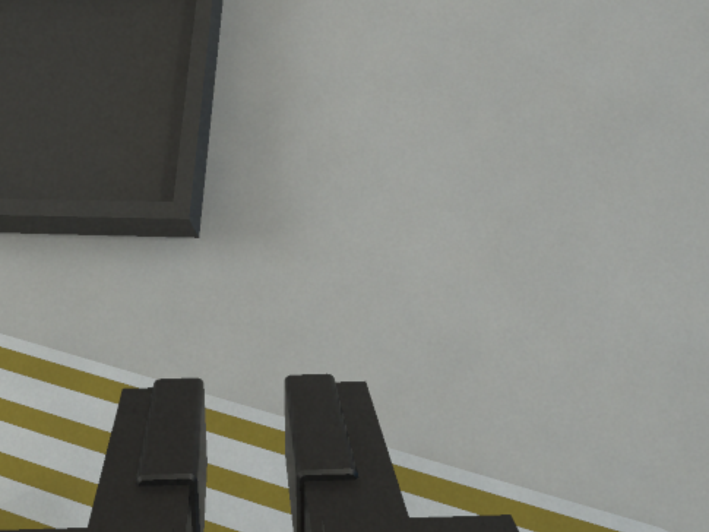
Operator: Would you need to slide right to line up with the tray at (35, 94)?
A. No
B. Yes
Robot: A
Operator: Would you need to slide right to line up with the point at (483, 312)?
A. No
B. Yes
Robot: B
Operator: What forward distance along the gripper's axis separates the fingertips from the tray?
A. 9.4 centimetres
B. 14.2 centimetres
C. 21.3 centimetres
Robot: B
